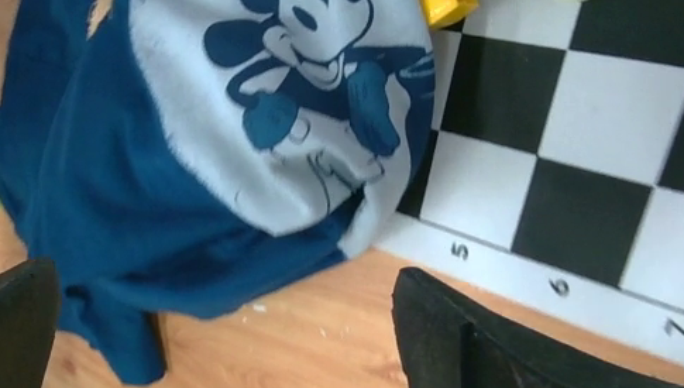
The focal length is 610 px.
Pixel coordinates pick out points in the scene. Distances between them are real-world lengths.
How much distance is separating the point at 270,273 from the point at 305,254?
20 millimetres

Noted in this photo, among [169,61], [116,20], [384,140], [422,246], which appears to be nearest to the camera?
[384,140]

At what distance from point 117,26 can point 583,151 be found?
8.04 inches

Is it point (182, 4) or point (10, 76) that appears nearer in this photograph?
point (182, 4)

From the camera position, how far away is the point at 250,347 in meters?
0.316

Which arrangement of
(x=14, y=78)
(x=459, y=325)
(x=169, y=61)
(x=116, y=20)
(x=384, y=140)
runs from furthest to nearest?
(x=14, y=78) → (x=116, y=20) → (x=169, y=61) → (x=384, y=140) → (x=459, y=325)

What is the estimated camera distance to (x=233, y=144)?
8.47 inches

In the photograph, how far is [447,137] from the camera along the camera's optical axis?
0.795ft

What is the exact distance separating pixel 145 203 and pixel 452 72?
0.458 ft

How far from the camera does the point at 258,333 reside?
31.1 centimetres

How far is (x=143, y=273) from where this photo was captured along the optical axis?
0.266 m

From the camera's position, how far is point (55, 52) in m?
0.343

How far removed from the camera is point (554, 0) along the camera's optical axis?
216 millimetres

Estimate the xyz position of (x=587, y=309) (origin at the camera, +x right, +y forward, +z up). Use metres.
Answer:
(0.085, 0.227, -0.041)

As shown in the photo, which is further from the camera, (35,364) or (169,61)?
(169,61)

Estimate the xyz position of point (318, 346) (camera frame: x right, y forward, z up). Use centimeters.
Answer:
(-1.2, 29.2, -7.3)

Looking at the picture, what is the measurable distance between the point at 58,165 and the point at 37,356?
0.164 metres

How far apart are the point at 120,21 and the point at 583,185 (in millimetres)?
208

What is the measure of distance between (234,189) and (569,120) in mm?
119

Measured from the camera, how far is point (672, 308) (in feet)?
0.703

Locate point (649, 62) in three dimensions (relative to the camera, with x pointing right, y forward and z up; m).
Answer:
(0.095, 0.206, 0.041)

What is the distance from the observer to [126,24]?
0.882ft

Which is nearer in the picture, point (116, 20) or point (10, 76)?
point (116, 20)
